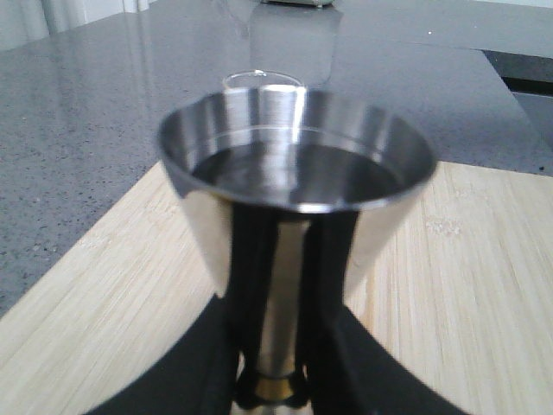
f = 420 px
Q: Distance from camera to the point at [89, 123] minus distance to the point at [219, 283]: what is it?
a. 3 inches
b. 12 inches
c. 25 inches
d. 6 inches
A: b. 12 inches
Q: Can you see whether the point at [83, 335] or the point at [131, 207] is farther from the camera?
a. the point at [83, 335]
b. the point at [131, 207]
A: b. the point at [131, 207]
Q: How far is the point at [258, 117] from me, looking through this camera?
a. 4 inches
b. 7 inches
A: a. 4 inches
